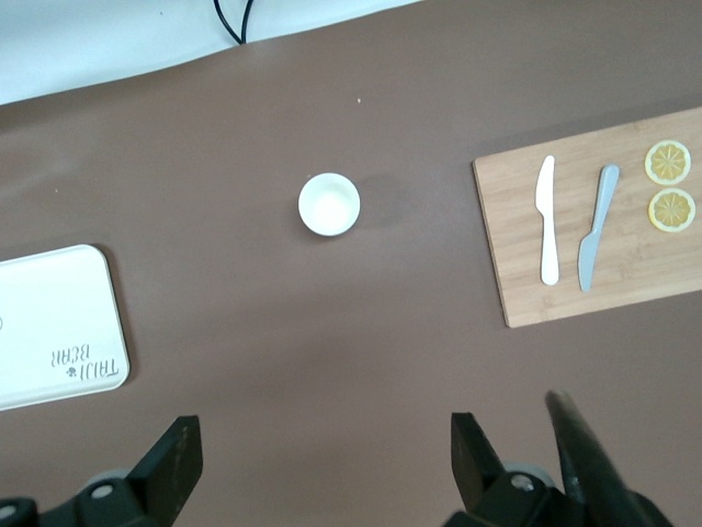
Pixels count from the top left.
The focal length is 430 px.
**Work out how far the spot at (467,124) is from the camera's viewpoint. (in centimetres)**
59.1 centimetres

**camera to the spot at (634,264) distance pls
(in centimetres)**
56.9 centimetres

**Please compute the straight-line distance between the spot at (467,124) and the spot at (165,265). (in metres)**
0.482 metres

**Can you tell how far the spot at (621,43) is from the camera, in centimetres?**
57.2 centimetres

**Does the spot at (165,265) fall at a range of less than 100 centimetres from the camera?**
yes

